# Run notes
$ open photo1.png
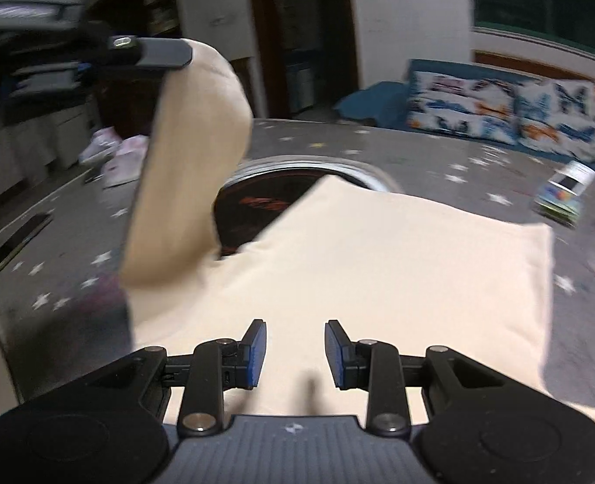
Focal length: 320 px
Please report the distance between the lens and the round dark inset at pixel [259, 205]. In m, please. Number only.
0.403
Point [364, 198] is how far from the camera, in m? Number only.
0.363
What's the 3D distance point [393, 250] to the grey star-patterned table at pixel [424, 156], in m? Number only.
0.254
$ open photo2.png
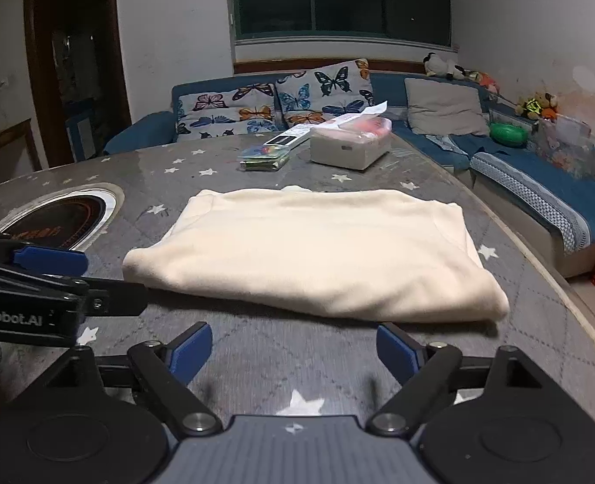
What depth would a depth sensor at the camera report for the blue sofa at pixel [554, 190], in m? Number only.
1.101
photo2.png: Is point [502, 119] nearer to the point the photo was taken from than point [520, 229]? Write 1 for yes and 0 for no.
0
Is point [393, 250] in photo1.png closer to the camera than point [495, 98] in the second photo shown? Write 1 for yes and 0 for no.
1
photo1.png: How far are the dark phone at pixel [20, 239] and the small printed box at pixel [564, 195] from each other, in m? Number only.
0.832
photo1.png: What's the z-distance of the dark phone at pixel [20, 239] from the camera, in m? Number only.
0.407
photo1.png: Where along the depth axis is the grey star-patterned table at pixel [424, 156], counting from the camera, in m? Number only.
0.465
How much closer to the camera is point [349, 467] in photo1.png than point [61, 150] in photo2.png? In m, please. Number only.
2.087
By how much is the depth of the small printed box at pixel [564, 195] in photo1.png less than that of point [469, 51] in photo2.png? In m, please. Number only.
1.934
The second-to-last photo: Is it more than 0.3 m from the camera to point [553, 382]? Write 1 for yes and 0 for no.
0
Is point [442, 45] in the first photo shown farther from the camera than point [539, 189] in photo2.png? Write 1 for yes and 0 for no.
1
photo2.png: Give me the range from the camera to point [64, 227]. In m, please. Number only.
0.353
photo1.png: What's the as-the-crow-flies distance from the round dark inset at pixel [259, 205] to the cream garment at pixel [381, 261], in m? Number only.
0.187
